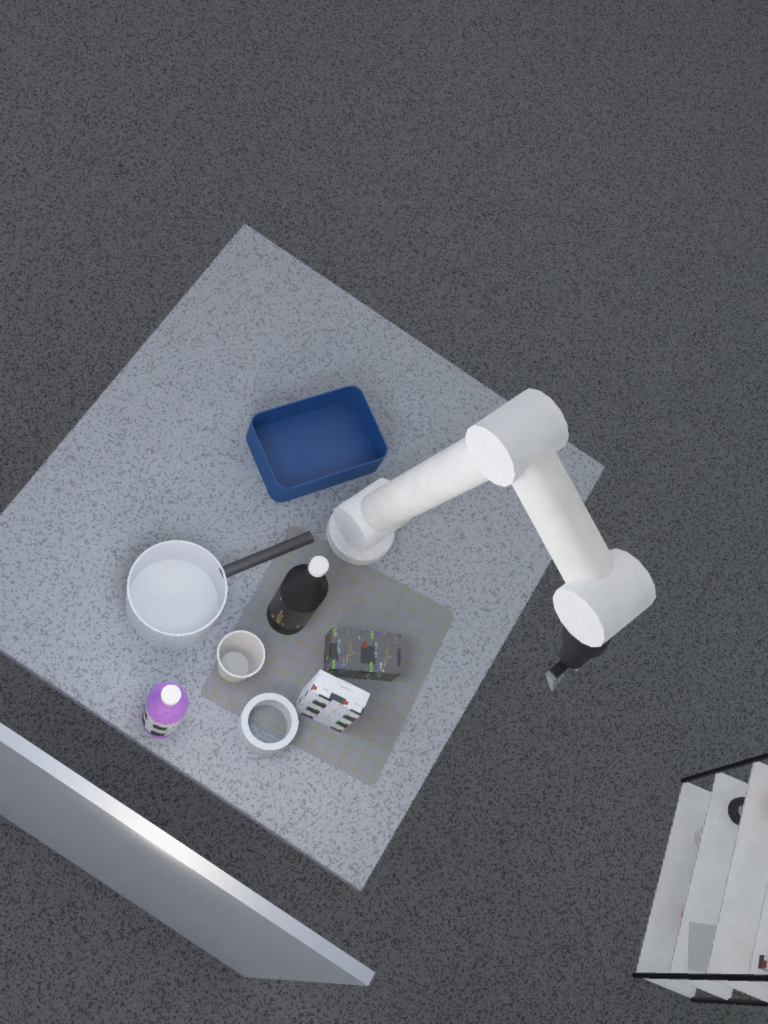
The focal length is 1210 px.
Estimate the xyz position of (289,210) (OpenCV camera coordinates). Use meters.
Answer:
(-0.275, -0.876, 3.515)

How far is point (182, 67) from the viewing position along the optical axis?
359.5 centimetres

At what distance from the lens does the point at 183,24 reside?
3.649 meters

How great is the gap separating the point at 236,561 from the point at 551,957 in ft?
4.855

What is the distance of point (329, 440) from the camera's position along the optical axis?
2332 mm

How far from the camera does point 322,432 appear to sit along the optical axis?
91.92 inches

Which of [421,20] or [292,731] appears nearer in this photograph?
[292,731]

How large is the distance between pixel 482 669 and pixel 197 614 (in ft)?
1.760

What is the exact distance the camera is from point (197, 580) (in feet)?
7.128

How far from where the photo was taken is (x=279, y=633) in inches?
85.81

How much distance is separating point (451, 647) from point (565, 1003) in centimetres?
120.2

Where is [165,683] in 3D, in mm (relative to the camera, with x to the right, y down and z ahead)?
(-352, 276, 1949)

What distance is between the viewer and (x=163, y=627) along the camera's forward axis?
212.8 centimetres

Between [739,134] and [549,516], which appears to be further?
[739,134]

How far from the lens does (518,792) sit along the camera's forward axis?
308.5 cm

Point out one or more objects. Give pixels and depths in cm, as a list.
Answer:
- bottle (298, 596): 199.7 cm
- box (362, 654): 213.9 cm

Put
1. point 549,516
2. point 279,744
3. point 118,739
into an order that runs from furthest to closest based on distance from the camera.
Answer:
point 118,739 > point 279,744 > point 549,516

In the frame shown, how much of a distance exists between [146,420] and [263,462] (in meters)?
0.236
